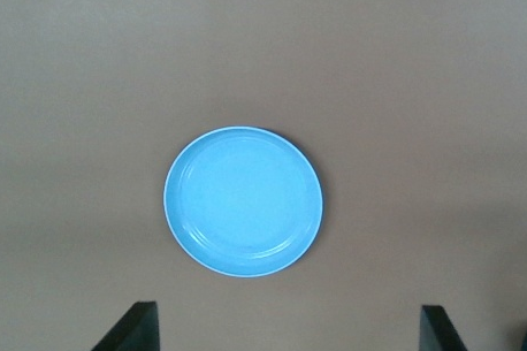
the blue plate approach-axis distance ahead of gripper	40.8 centimetres
